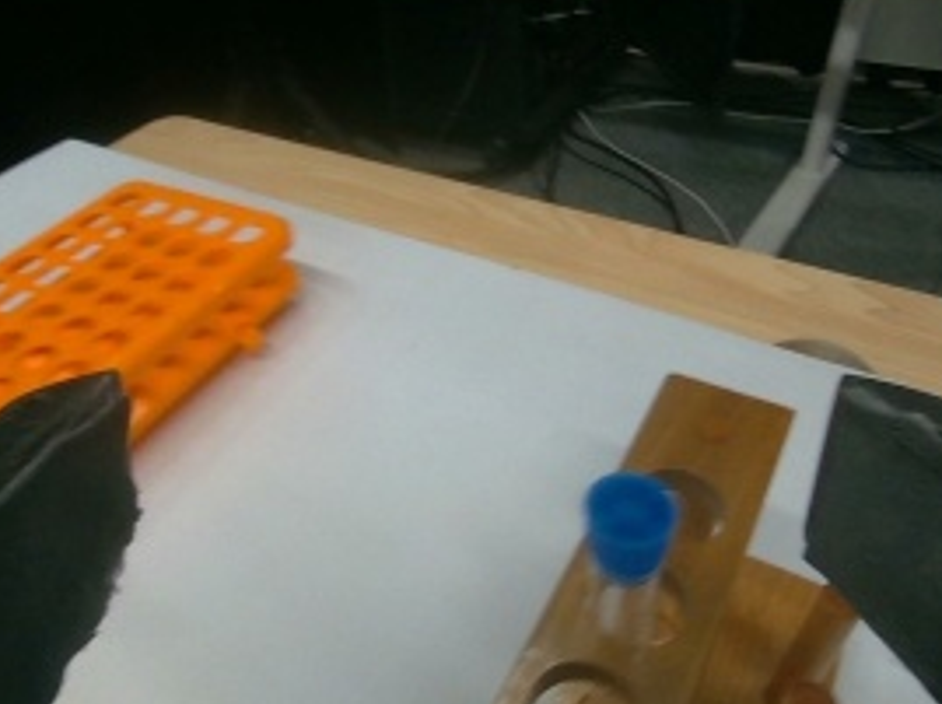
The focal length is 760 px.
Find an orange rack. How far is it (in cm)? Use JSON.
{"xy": [152, 281], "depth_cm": 35.2}
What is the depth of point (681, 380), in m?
0.216
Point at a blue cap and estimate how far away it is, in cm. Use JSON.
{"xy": [632, 502], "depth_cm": 14.1}
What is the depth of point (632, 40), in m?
2.017
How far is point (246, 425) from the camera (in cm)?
34.4
